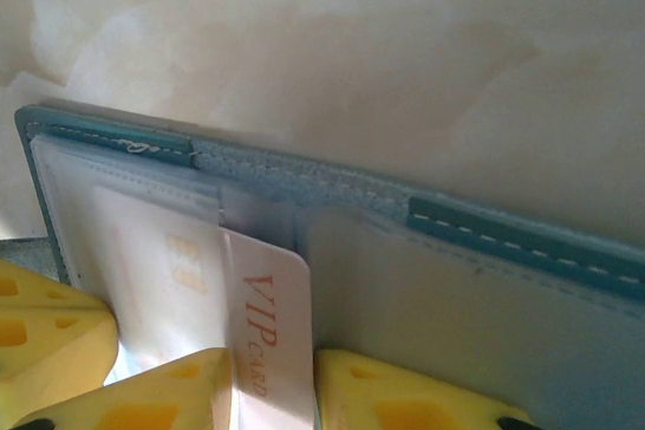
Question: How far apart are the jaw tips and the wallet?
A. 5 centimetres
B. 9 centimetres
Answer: A

